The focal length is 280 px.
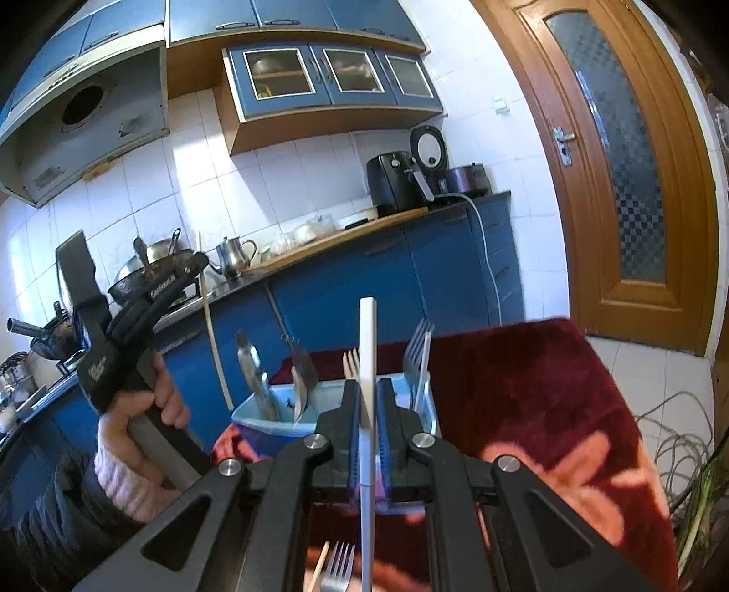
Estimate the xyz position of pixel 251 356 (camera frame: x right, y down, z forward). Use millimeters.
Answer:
(-124, 44, 284)

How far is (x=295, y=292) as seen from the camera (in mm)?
701

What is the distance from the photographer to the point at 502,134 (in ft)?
3.42

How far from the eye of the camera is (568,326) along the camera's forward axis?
0.36 m

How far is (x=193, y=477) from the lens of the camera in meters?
0.15

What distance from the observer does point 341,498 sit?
0.216 ft

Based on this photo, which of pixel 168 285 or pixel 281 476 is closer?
pixel 281 476

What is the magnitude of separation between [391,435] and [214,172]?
124.8 centimetres

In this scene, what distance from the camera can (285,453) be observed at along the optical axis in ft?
0.24

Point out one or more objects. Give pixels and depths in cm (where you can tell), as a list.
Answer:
- red blanket [524,387]: 29.7 cm
- white utensil handle [367,364]: 12.6 cm
- utensil box [254,417]

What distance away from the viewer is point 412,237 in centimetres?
89.4

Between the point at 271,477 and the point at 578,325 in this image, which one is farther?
the point at 578,325

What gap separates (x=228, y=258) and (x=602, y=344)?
1726 mm

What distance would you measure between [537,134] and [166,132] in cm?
163.6

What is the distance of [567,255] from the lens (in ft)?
3.48

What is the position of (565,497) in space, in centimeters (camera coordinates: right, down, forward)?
(17.0, 15.4, 15.3)

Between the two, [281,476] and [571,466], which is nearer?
[281,476]

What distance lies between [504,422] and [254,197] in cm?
118.9
